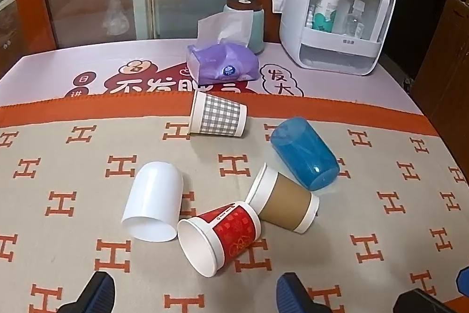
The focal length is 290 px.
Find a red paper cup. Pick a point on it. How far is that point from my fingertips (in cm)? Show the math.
Where the fingertips would meet: pixel (196, 273), depth ~ 13.1 cm
Red paper cup: pixel (213, 238), depth ~ 30.1 cm
Forward = object depth - fingertip depth = 30.1 - 13.1 = 17.0 cm
Right of the fingertips ~ 1.7 cm
Down from the fingertips ~ 0.7 cm
Total distance = sqrt(forward**2 + right**2 + down**2) = sqrt(17.0**2 + 1.7**2 + 0.7**2) = 17.1 cm
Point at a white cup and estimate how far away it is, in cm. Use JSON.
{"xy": [153, 206], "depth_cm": 33.5}
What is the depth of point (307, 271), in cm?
34.9
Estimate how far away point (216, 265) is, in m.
0.30
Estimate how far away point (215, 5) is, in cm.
71.0
